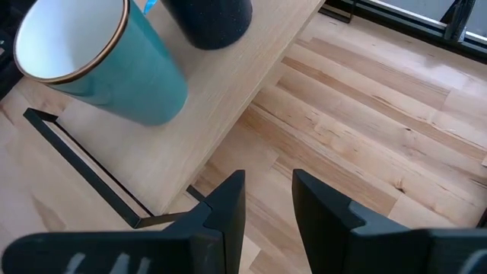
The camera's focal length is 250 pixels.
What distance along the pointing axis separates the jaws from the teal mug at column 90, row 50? roughly 8.5cm
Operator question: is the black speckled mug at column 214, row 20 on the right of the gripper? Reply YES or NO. NO
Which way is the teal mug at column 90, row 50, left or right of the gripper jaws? left
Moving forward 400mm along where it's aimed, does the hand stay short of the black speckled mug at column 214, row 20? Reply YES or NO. NO
